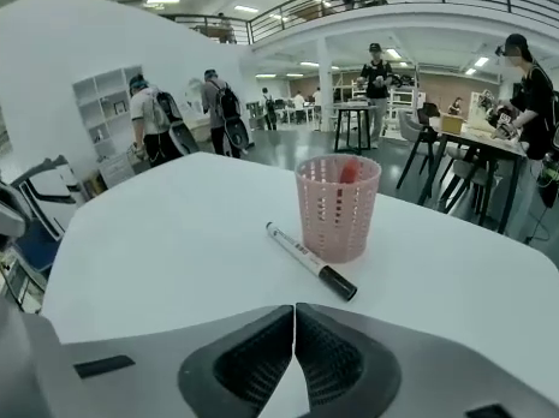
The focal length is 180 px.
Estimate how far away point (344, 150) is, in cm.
294.0
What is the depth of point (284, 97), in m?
4.863
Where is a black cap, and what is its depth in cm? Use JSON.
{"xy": [337, 284], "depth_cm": 16.8}
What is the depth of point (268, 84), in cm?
466.1
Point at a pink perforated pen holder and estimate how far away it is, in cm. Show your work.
Position in the image: (337, 205)
Edge pixels: (299, 200), (372, 215)
Apparent size = √((372 - 299)² + (215 - 200)²) = 75 px
Physical size ≈ 7.4 cm
Depth = focal length × physical size / apparent size = 180 × 7.4 / 75 = 17.8 cm
